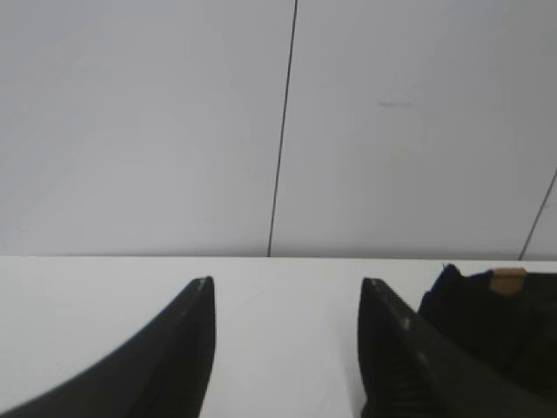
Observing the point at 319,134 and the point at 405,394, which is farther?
the point at 319,134

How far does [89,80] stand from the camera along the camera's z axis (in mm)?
453

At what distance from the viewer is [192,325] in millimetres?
94

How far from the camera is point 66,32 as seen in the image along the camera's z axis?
42.9cm

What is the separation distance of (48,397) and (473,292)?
0.244m

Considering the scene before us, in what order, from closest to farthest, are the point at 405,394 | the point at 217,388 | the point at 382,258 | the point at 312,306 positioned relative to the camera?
the point at 405,394 → the point at 217,388 → the point at 312,306 → the point at 382,258

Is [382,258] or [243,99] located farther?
[382,258]

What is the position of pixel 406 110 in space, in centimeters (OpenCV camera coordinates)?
(15.5, -10.2, 51.9)

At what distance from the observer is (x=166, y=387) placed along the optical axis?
0.076 metres

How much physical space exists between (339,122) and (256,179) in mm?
124

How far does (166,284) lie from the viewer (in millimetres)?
497

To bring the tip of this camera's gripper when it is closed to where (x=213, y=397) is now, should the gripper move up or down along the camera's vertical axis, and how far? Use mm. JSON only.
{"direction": "down", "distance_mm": 138}

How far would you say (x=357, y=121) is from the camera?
517mm

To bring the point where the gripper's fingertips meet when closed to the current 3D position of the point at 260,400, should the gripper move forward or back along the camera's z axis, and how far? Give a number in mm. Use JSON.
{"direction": "forward", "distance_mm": 250}

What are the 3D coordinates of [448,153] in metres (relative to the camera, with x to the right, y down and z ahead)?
(0.219, -0.053, 0.554)

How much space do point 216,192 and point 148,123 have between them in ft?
0.379

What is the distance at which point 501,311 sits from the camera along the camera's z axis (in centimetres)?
24.0

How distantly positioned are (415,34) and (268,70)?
0.168 meters

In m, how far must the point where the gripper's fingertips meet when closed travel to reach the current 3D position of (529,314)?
0.171

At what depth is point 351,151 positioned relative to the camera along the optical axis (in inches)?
21.07

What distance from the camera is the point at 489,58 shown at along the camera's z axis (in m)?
0.500

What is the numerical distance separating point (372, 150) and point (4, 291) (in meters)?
0.448

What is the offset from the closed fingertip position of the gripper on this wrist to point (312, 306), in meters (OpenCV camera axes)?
(0.036, 0.090, 0.363)

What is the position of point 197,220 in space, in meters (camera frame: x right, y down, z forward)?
(-0.104, 0.034, 0.551)

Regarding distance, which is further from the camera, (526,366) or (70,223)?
(70,223)

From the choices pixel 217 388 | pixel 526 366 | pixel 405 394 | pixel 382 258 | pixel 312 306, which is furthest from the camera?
pixel 382 258

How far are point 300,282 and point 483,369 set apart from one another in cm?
44.9
